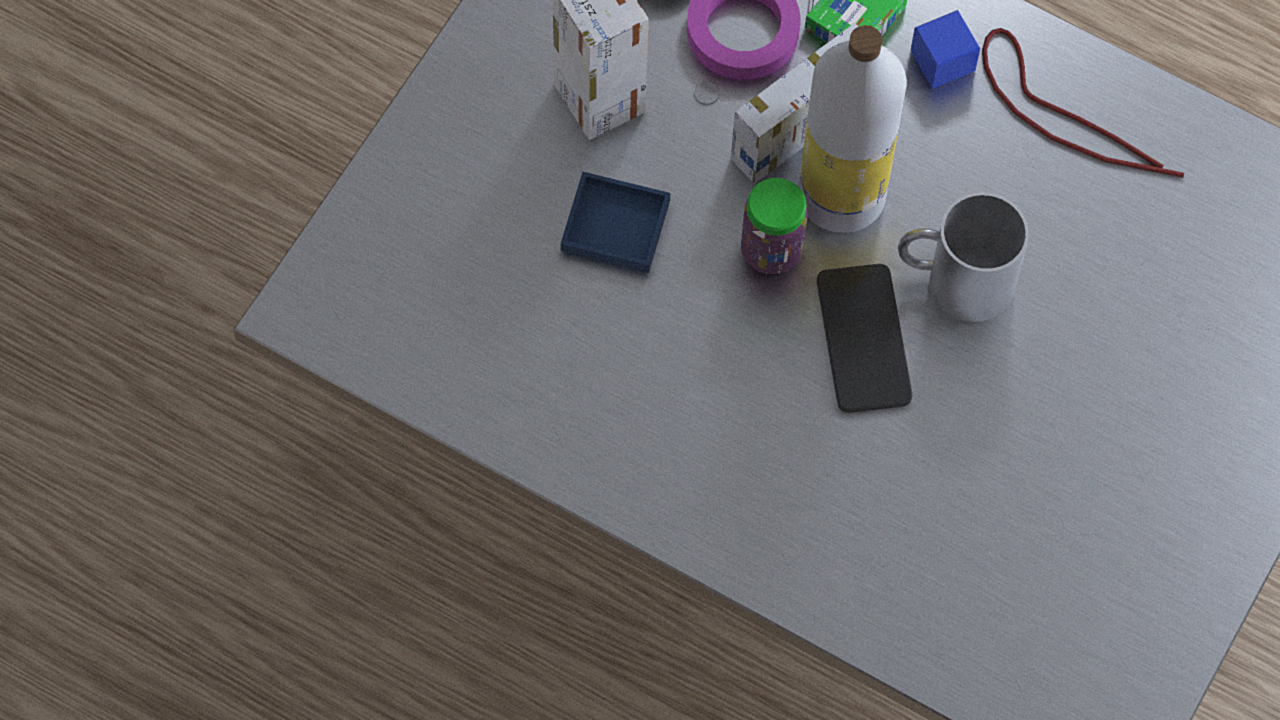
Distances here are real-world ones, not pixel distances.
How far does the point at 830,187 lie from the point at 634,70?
22.6 cm

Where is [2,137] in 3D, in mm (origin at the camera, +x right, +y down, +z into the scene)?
(-766, -267, 4128)

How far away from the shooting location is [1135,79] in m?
3.484

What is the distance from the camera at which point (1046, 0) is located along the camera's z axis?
423.0 centimetres

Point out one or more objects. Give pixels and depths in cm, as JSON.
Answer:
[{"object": "coin", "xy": [706, 93], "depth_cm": 346.6}]

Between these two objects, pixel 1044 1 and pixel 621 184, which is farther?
pixel 1044 1

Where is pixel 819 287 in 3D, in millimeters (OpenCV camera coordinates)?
(176, -71, 3374)

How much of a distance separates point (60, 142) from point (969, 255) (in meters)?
1.267

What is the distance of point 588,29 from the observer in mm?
3279

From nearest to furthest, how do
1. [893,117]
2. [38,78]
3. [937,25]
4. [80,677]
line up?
1. [893,117]
2. [937,25]
3. [80,677]
4. [38,78]

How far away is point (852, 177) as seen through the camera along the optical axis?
329.8 centimetres

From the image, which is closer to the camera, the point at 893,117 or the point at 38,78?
the point at 893,117

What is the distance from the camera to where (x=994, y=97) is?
3.473 m

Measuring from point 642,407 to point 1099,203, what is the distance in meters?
0.508

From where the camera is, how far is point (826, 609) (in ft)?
10.647

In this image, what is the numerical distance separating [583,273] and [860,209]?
27.9cm

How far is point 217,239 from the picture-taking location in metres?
4.078

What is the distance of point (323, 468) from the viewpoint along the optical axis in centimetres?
396.0
